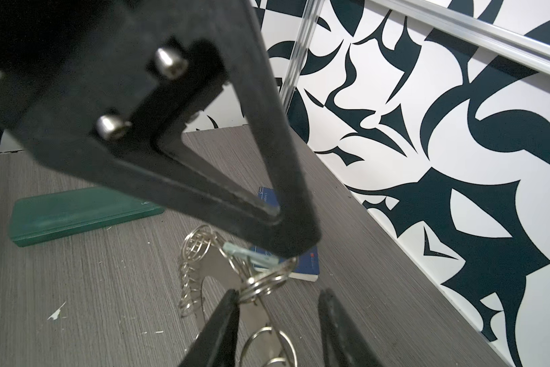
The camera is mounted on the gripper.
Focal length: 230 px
tool tip to the green case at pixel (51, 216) along axis: 22.0 centimeters
the green case sideways distance from gripper: 34.8 centimeters to the left
